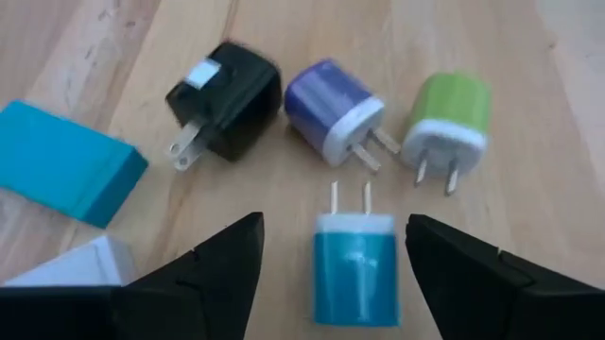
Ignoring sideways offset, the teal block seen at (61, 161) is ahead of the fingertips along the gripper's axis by 1.6 centimetres.
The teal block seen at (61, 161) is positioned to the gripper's left.
